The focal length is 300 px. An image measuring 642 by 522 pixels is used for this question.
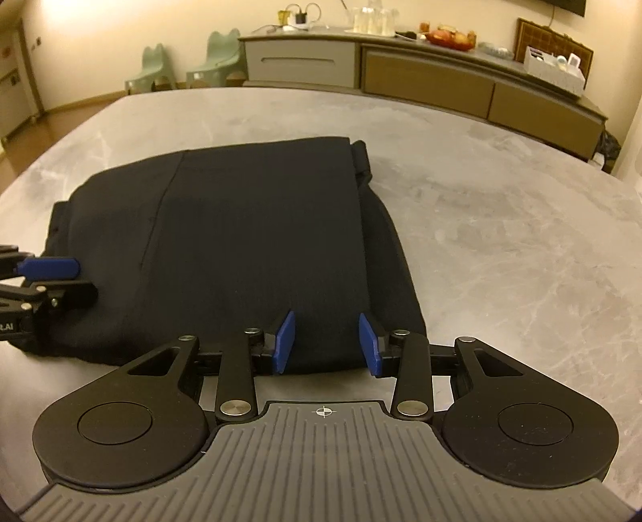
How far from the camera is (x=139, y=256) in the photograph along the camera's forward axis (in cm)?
15.1

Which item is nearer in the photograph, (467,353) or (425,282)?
(467,353)

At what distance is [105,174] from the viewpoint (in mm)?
242

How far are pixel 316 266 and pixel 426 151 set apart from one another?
0.206m

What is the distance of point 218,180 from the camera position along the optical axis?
192 millimetres

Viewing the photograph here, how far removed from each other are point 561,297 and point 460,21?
163.9 cm

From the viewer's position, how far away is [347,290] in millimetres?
139

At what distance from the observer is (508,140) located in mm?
317

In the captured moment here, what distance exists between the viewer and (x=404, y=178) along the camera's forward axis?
9.78 inches

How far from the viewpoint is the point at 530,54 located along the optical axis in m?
0.826

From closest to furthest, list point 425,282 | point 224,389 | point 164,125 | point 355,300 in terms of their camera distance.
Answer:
point 224,389 → point 355,300 → point 425,282 → point 164,125

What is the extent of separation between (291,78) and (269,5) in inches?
25.13

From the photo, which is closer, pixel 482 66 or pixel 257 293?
pixel 257 293

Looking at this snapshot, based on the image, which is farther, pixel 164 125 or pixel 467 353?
pixel 164 125

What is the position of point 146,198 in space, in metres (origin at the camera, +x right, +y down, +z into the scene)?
(-0.131, -0.043, 0.184)

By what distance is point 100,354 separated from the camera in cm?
13.1

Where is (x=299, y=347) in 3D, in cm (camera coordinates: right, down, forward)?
(-1.3, 4.0, 12.7)

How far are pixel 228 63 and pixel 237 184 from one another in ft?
5.928

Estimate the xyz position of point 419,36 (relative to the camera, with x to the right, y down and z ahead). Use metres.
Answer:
(0.434, -1.056, 1.093)

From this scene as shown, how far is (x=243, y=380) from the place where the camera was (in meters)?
0.067

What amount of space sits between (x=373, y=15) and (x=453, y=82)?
0.504 metres

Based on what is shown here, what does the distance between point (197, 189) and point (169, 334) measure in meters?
0.103

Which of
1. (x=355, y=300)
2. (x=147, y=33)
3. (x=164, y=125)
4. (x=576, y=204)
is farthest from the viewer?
(x=147, y=33)
